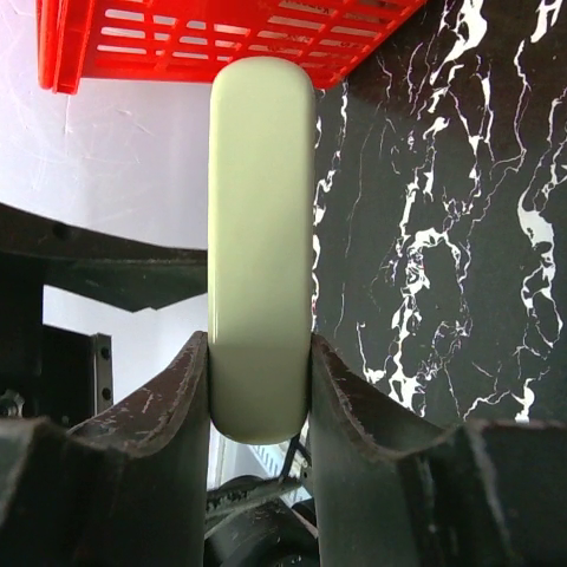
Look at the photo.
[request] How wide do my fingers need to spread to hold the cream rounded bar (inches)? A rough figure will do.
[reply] 1
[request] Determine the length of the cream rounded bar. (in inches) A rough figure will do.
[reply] 4
